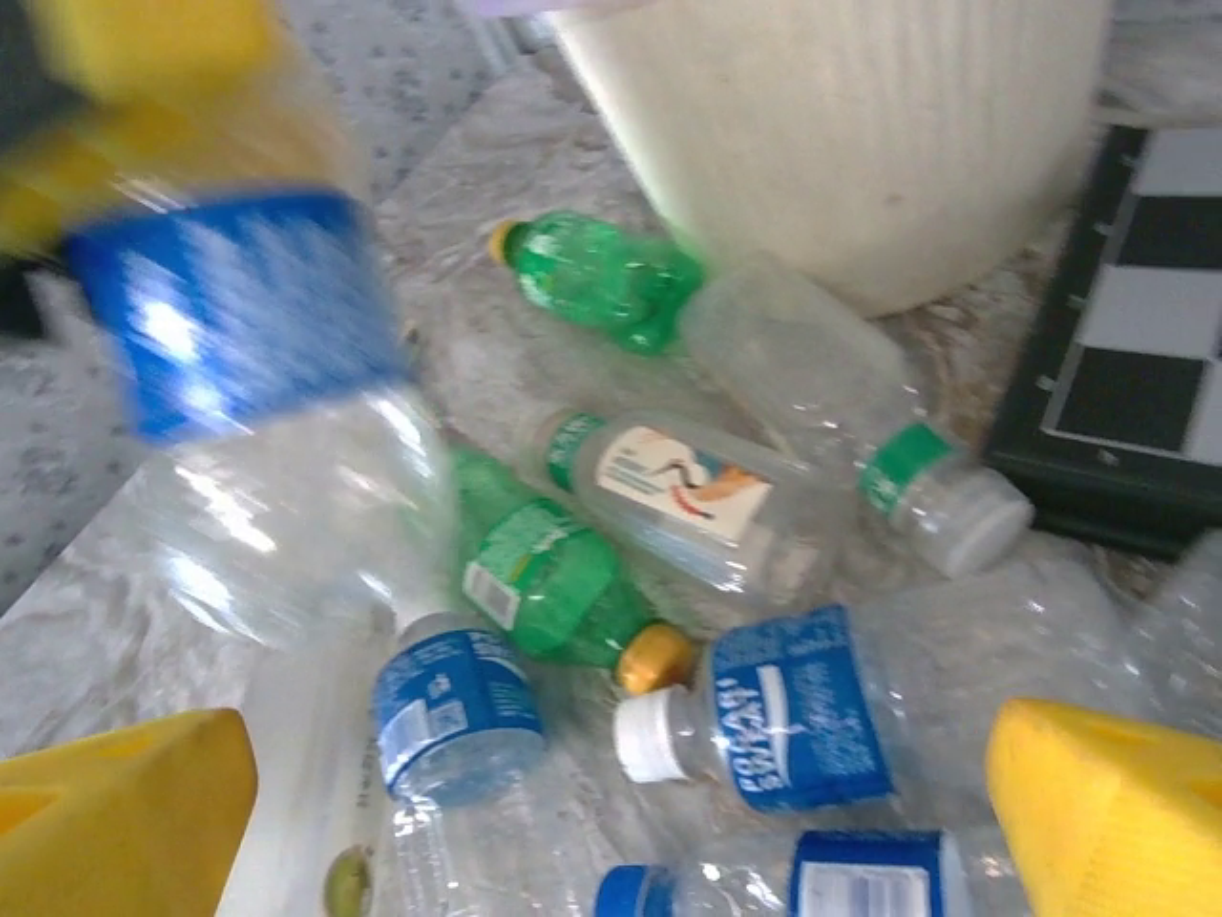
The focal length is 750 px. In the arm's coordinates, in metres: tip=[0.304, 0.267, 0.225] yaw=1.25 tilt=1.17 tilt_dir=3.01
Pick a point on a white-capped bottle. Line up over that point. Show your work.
White-capped bottle: pixel (804, 363)
Going straight down, the gripper lands at: (849, 907)
Offset right in the image ≈ 0.024 m (as if seen from straight overhead; perspective puts the point's pixel left of the landing spot)
Offset up in the image ≈ 0.191 m
Image right, in the arm's axes = (cos(yaw), sin(yaw)) = (cos(1.25), sin(1.25)) = (0.315, 0.949)
Image up, in the arm's axes = (-sin(yaw), cos(yaw)) = (-0.949, 0.315)
Move = offset right * image right + offset up * image up = 0.024 * (0.315, 0.949) + 0.191 * (-0.949, 0.315) = (-0.174, 0.083) m
Goal = tip + move = (0.304, 0.267) + (-0.174, 0.083) = (0.130, 0.350) m
Length of the move = sqrt((-0.174)^2 + 0.083^2) = 0.193 m
Lined up before the move (within 0.02 m)? 0.193 >= 0.02, so no
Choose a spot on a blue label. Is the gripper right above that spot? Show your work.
Blue label: pixel (243, 306)
Going straight down, the gripper lands at: (849, 907)
Offset right in the image ≈ -0.060 m
Offset up in the image ≈ 0.080 m
Image right, in the arm's axes = (cos(yaw), sin(yaw)) = (cos(1.25), sin(1.25)) = (0.315, 0.949)
Image up, in the arm's axes = (-sin(yaw), cos(yaw)) = (-0.949, 0.315)
Move = offset right * image right + offset up * image up = -0.060 * (0.315, 0.949) + 0.080 * (-0.949, 0.315) = (-0.095, -0.032) m
Goal = tip + move = (0.304, 0.267) + (-0.095, -0.032) = (0.209, 0.235) m
Length of the move = sqrt((-0.095)^2 + (-0.032)^2) = 0.100 m
Lined up (within 0.02 m)? 0.100 >= 0.02, so no
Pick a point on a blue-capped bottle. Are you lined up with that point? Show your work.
Blue-capped bottle: pixel (291, 491)
Going straight down, the gripper lands at: (849, 907)
Offset right in the image ≈ -0.071 m
Offset up in the image ≈ 0.061 m
Image right, in the arm's axes = (cos(yaw), sin(yaw)) = (cos(1.25), sin(1.25)) = (0.315, 0.949)
Image up, in the arm's axes = (-sin(yaw), cos(yaw)) = (-0.949, 0.315)
Move = offset right * image right + offset up * image up = -0.071 * (0.315, 0.949) + 0.061 * (-0.949, 0.315) = (-0.080, -0.048) m
Goal = tip + move = (0.304, 0.267) + (-0.080, -0.048) = (0.224, 0.219) m
Length of the move = sqrt((-0.080)^2 + (-0.048)^2) = 0.093 m
Lined up (within 0.02 m)? 0.093 >= 0.02, so no
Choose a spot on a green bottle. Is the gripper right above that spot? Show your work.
Green bottle: pixel (604, 277)
Going straight down, the gripper lands at: (849, 907)
Offset right in the image ≈ -0.064 m
Offset up in the image ≈ 0.295 m
Image right, in the arm's axes = (cos(yaw), sin(yaw)) = (cos(1.25), sin(1.25)) = (0.315, 0.949)
Image up, in the arm's axes = (-sin(yaw), cos(yaw)) = (-0.949, 0.315)
Move = offset right * image right + offset up * image up = -0.064 * (0.315, 0.949) + 0.295 * (-0.949, 0.315) = (-0.300, 0.032) m
Goal = tip + move = (0.304, 0.267) + (-0.300, 0.032) = (0.004, 0.299) m
Length of the move = sqrt((-0.300)^2 + 0.032^2) = 0.302 m
Lined up (within 0.02 m)? 0.302 >= 0.02, so no
